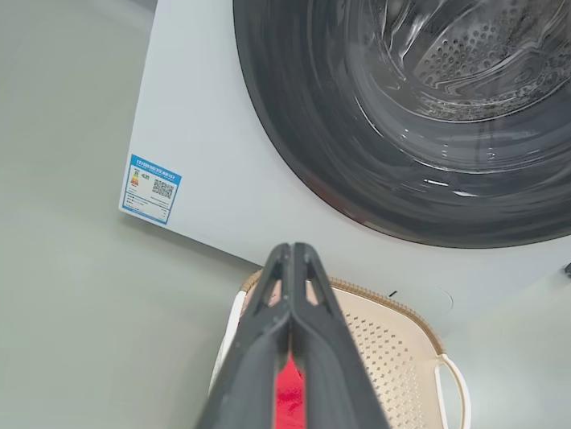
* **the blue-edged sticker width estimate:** 3 inches.
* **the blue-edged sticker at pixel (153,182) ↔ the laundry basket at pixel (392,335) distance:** 15 inches.
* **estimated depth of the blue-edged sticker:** 21 inches.
